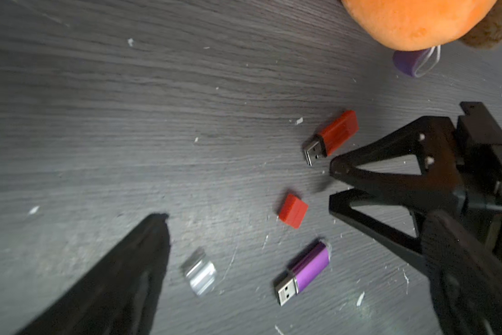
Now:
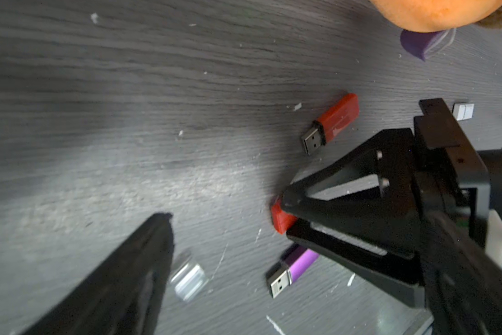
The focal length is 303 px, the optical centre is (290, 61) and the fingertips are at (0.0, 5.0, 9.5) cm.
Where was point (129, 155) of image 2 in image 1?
[153, 156]
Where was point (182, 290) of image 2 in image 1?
[197, 286]
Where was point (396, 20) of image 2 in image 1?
[383, 41]
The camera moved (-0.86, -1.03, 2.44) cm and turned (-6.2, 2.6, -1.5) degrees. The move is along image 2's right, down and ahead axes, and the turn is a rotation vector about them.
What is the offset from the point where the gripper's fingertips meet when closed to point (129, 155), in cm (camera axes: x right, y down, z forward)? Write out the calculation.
Same point in image 1: (153, 156)
Lens distortion: small
With the camera's turn undone = (153, 156) rotated by (6.2, -2.6, 1.5) degrees = (138, 119)
Parallax in y = 119 - 155 = -36 px
Pixels from centre = 119 - 61 = 58 px
Depth = (focal length · move down - pixels from centre · move ahead) / parallax = (303 · (-1.03) - 58 · 2.44) / (-36) = (-312.09 - 141.52) / (-36) = -453.61 / (-36) = 12.6 cm
Right of the camera ≈ -6.7 cm
Down from the camera ≈ 3.7 cm
Offset = (right, down, depth) - fingertips = (-6.7, 3.7, 12.6) - (0.0, 5.0, 9.5) = (-6.7, -1.3, 3.1) cm
Between the fingers? no
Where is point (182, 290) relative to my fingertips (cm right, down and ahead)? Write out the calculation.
Same point in image 1: (197, 286)
Lens distortion: small
With the camera's turn undone = (197, 286) rotated by (6.2, -2.6, 1.5) degrees = (184, 239)
Parallax in y = 239 - 290 = -51 px
Pixels from centre = 239 - 61 = 178 px
Depth = (focal length · move down - pixels from centre · move ahead) / parallax = (303 · (-1.03) - 178 · 2.44) / (-51) = (-312.09 - 434.32) / (-51) = -746.41 / (-51) = 14.6 cm
Right of the camera ≈ -5.2 cm
Down from the camera ≈ 10.4 cm
Offset = (right, down, depth) - fingertips = (-5.2, 10.4, 14.6) - (0.0, 5.0, 9.5) = (-5.2, 5.4, 5.1) cm
Between the fingers? no
